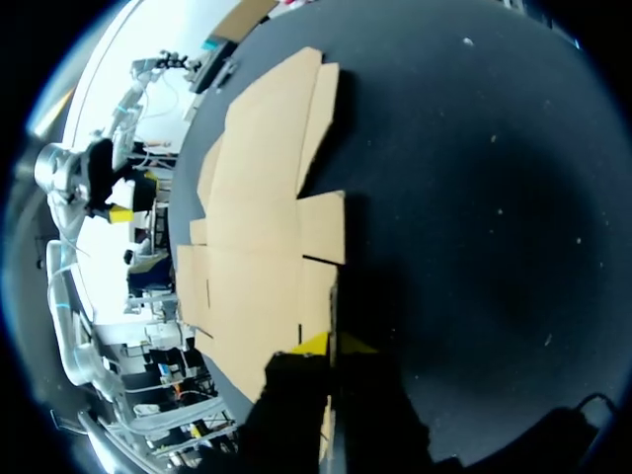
From the lens, the surface at column 423, row 235 is about 9.2 cm away.
The distance from the camera to the surface at column 230, row 380 is 22.8 cm.
Going straight from the surface at column 421, row 280 to the surface at column 471, row 345 covers 4.3 cm.
From the surface at column 423, row 235 to the surface at column 480, row 336 it is 5.8 cm.
